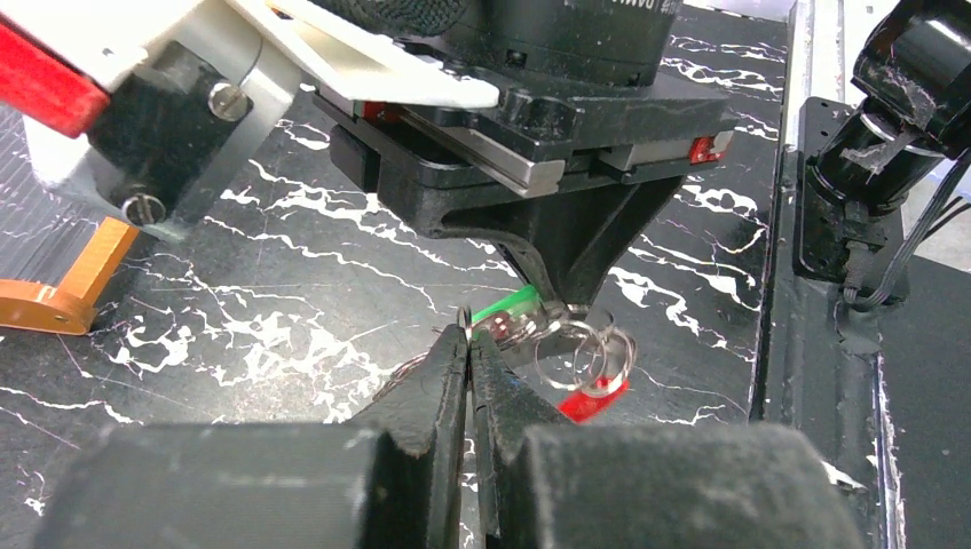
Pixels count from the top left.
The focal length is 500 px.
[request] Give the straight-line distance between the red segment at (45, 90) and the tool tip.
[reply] about 110 mm
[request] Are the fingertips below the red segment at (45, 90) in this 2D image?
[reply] yes
